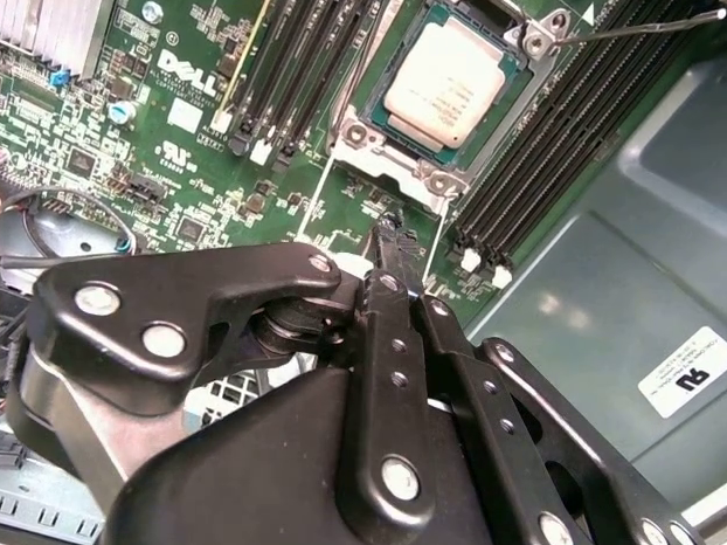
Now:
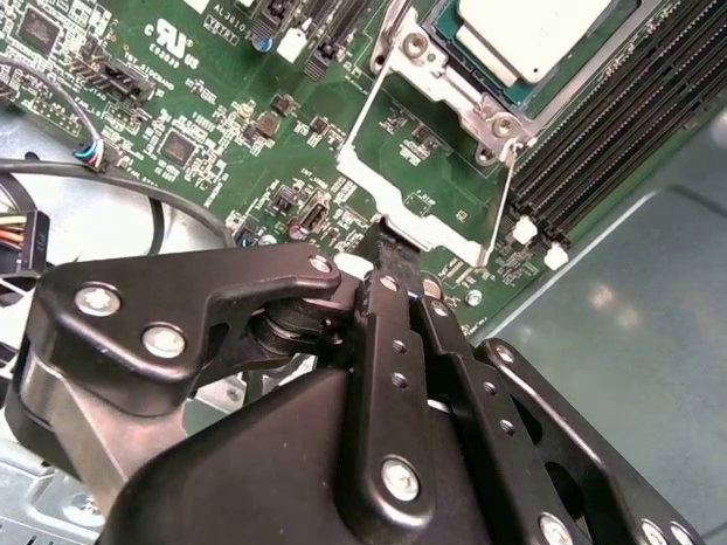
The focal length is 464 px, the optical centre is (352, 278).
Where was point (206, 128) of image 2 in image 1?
[209, 212]
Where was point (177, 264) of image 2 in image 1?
on the gripper
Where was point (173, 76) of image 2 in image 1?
[180, 179]
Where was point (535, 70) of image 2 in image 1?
[455, 138]
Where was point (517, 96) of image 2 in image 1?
[446, 158]
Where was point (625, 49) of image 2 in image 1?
[530, 109]
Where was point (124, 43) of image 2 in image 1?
[141, 161]
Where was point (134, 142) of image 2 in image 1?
[158, 229]
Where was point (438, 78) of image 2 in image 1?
[379, 155]
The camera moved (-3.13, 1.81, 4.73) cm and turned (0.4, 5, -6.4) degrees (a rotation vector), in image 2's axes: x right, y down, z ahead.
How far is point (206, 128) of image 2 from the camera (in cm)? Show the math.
In image 1: (209, 212)
Lens distortion: small
Without the rotation = (209, 212) rotated by (-0.4, -5, 6.4) degrees = (172, 195)
Parallax in y = 195 - 128 = 67 px
Pixels from centre = 195 - 278 = -83 px
Depth = (focal length * move down - pixels from centre * move ahead) / parallax = (464 * 1.81 - (-83) * 4.73) / 67 = (839.84 - (-392.59)) / 67 = 1232.43 / 67 = 18.4 cm
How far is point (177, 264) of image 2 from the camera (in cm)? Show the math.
In image 1: it moves with the camera, so can't triangulate
Depth by eye: about 8.8 cm
